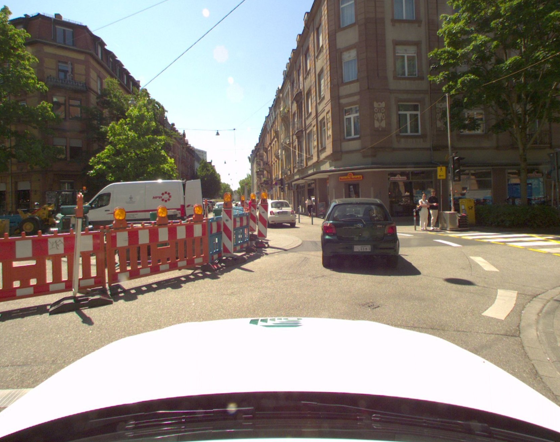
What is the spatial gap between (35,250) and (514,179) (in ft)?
91.1

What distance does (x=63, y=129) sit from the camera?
2733cm

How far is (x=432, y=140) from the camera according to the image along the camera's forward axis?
1971 cm

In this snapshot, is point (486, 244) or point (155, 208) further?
point (155, 208)

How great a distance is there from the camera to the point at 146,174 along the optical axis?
25.9 m

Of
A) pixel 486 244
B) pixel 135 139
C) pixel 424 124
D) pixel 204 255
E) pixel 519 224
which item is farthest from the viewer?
pixel 135 139

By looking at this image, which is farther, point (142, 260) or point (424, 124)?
point (424, 124)

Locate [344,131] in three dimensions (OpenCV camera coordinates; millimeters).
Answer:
(4050, -5648, 20391)

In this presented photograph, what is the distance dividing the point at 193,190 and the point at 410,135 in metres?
13.1

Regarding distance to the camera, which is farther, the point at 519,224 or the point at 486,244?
the point at 519,224

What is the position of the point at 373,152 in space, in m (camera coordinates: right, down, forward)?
(5.52, -4.08, 19.28)

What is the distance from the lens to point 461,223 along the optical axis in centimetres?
1468

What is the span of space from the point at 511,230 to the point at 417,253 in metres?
8.23

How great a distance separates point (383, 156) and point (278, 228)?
7966 mm

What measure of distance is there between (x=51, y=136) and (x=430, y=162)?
1210 inches

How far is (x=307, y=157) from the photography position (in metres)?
31.9

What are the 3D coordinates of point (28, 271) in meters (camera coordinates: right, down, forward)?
(-5.73, 1.14, 7.34)

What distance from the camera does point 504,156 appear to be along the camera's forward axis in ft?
66.3

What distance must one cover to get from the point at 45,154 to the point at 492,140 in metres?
30.0

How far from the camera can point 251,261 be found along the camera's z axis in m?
7.88

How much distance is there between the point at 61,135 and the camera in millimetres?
25206

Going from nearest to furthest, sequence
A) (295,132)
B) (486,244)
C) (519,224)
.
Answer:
(486,244)
(519,224)
(295,132)

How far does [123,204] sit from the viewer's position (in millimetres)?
15787
